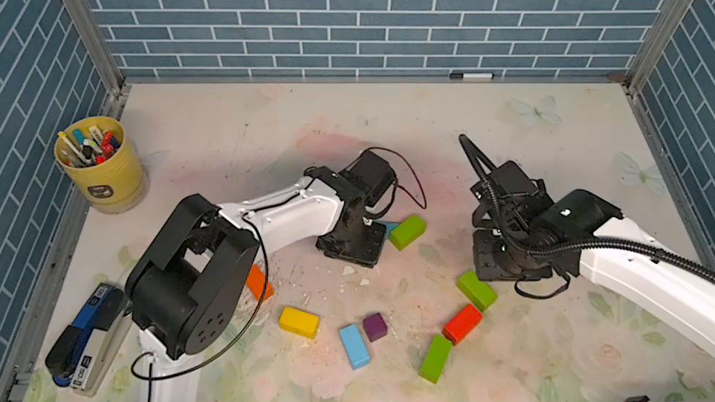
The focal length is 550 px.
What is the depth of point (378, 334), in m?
0.87
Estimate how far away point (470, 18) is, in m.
1.14
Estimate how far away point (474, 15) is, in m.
1.13
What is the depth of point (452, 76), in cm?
127.3
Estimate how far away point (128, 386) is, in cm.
82.1
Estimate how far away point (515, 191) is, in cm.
64.1
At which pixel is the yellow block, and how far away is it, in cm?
(304, 324), 87.1 cm
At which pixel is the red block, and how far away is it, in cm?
(457, 330), 85.7 cm
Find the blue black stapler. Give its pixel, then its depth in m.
(80, 357), 0.813 m
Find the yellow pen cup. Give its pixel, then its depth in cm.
(94, 151), 97.7 cm
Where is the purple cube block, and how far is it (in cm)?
(376, 328), 86.3 cm
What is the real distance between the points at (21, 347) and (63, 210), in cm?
26.0
